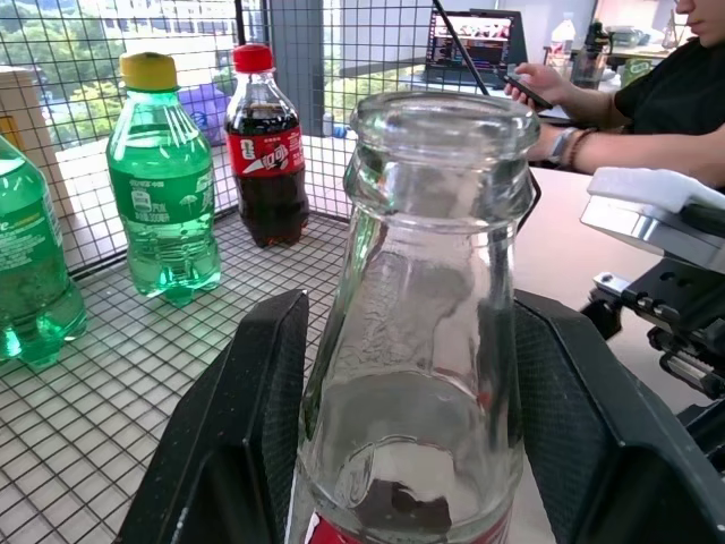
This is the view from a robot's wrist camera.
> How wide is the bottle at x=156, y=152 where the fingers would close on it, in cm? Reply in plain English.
The breadth of the bottle at x=156, y=152 is about 5.8 cm.
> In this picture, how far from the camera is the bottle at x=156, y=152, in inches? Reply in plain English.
The depth of the bottle at x=156, y=152 is 10.4 in.
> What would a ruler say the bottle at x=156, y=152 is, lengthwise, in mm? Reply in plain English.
The estimate for the length of the bottle at x=156, y=152 is 158 mm.
